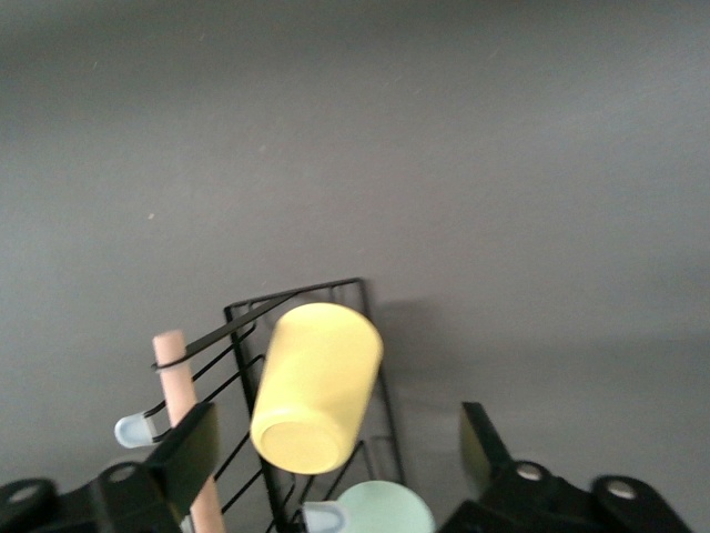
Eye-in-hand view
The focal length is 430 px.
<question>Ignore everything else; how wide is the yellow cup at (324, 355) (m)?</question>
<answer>~0.065 meters</answer>
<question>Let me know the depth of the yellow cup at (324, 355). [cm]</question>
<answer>~25.6 centimeters</answer>
